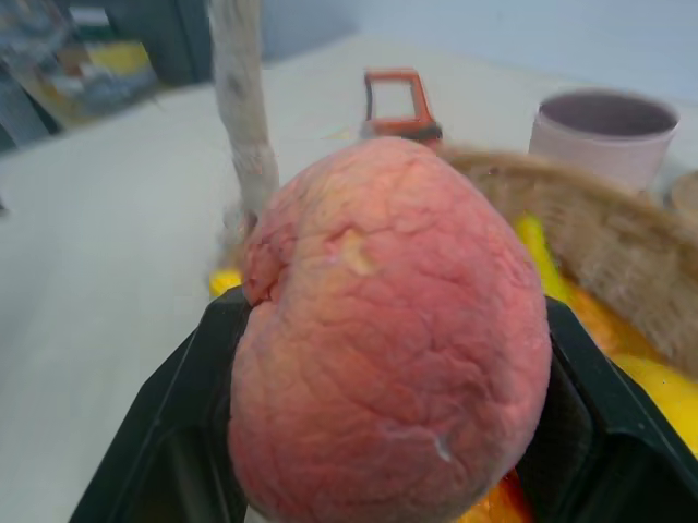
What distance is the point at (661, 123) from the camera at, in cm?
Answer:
29.1 centimetres.
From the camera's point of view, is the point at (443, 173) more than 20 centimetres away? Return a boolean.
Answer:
False
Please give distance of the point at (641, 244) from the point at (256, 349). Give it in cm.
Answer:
23.4 centimetres.
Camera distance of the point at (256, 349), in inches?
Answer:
2.4 inches.
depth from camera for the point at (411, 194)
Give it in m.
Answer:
0.060 metres.
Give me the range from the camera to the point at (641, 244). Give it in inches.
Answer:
8.7 inches.
